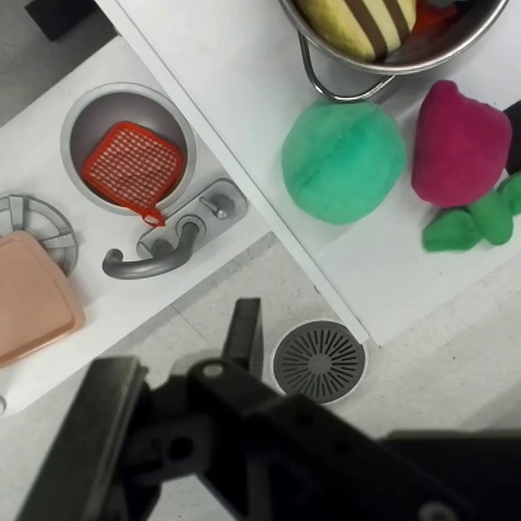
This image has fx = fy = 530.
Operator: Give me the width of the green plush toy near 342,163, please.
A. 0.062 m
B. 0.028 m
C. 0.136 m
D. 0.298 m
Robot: A
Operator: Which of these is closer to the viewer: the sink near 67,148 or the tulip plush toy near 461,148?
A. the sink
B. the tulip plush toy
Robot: B
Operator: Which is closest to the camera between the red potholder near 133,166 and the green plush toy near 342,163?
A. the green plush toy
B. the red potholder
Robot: A
